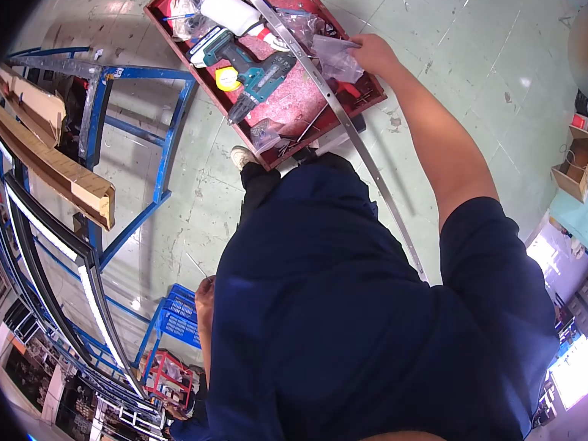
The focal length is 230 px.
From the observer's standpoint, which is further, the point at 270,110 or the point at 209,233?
the point at 209,233

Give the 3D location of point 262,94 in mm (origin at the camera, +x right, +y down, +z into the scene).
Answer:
(-78, -291, 481)

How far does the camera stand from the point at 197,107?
1.141 metres

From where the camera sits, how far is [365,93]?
0.522 meters

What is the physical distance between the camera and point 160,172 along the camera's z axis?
1.135 m

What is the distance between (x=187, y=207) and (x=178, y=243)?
0.341 metres

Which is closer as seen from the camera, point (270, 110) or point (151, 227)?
point (270, 110)

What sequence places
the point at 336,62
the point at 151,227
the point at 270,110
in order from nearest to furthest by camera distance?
the point at 336,62
the point at 270,110
the point at 151,227

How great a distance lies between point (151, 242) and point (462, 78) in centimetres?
250.1

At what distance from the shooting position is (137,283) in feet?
6.202

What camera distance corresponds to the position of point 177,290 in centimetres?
175.3

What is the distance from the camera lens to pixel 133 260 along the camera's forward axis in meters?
1.743

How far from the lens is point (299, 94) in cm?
53.8

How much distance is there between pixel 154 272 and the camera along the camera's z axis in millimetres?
1776

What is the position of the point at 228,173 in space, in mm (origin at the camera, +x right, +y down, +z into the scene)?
(-393, -276, 1336)

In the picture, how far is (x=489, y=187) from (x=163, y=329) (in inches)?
96.55

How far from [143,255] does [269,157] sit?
1.728 meters

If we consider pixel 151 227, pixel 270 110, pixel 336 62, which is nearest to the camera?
pixel 336 62

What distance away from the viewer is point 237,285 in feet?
0.886

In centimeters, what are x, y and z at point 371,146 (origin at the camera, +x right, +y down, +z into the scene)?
(43.3, -42.8, 123.3)

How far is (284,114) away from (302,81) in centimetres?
10.3

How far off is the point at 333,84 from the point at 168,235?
5.066 ft
